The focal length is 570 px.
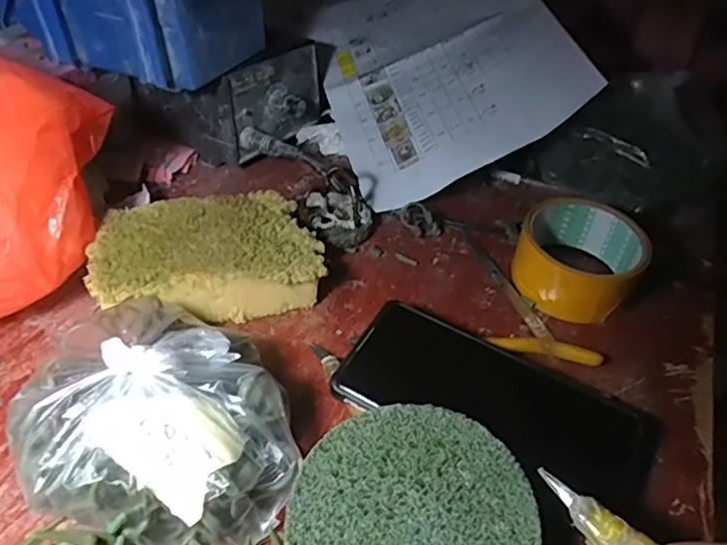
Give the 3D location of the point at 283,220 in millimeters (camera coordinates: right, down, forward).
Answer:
(-56, -36, 402)

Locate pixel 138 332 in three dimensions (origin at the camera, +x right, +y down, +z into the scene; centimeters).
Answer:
(-10.8, 2.9, 28.3)

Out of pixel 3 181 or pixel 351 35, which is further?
pixel 351 35

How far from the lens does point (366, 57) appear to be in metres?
0.57

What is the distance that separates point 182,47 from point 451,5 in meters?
0.30

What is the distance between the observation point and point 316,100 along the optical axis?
55.4 cm

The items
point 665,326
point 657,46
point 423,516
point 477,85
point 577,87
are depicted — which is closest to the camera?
point 423,516

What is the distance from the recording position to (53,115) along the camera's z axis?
0.33 metres

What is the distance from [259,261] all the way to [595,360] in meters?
0.22

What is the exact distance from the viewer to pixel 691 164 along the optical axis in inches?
20.33

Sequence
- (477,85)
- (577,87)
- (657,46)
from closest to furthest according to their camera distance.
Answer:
(577,87) < (477,85) < (657,46)

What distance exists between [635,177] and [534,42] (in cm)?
14.6

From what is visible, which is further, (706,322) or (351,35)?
(351,35)

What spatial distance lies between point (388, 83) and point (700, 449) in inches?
15.42

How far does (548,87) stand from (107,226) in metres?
0.35

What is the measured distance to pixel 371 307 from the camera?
0.39 m

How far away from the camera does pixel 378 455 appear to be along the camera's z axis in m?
0.28

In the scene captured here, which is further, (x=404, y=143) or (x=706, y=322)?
(x=404, y=143)

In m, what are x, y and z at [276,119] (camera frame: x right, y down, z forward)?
(-0.077, -0.136, 0.515)

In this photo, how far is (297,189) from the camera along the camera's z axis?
502mm

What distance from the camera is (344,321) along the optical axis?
0.38 m

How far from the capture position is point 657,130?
50.7 cm

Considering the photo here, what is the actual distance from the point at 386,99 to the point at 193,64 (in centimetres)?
18.6
